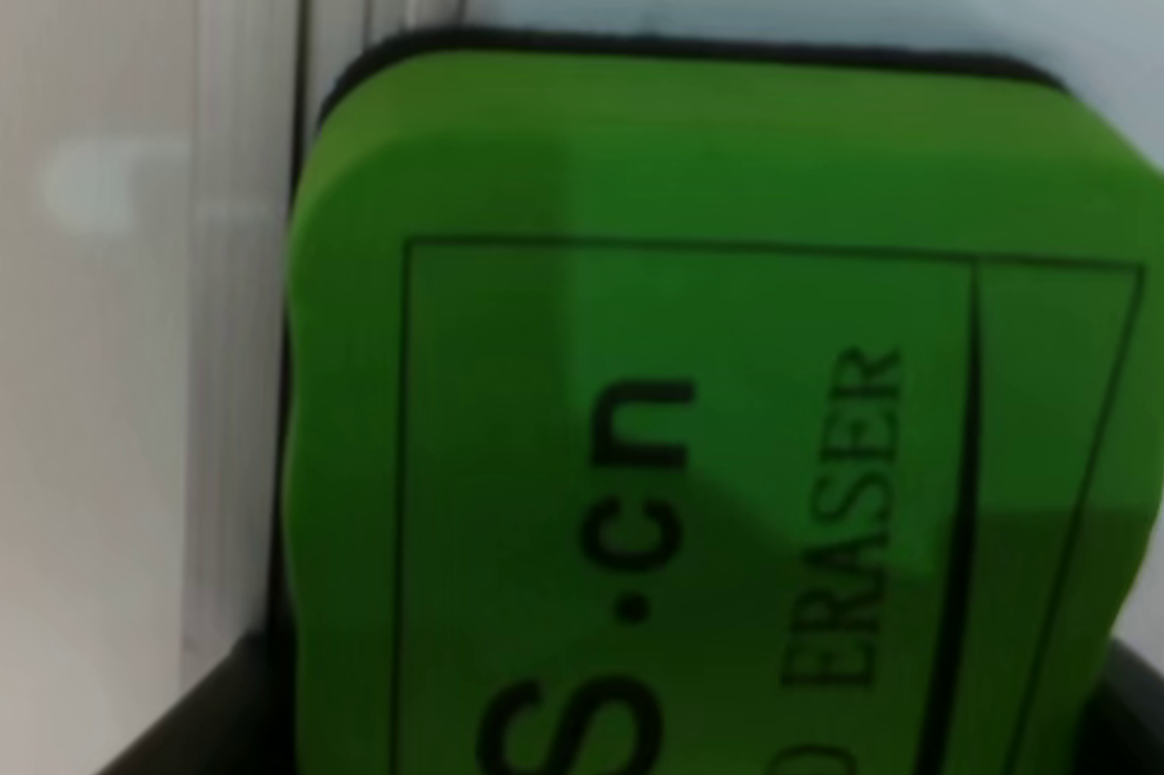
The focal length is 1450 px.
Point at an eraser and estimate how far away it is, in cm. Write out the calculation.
Location: (750, 468)
Opposite edges: (285, 458), (1163, 480)
Apparent size = sqrt((1163 - 285)^2 + (480 - 458)^2) = 878 px
Physical size ≈ 5.5 cm
Distance = focal length * physical size / apparent size = 1450 * 5.5 / 878 = 9.1 cm
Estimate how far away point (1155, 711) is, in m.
0.096
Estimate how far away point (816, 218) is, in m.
0.084
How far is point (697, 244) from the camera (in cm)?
8.4
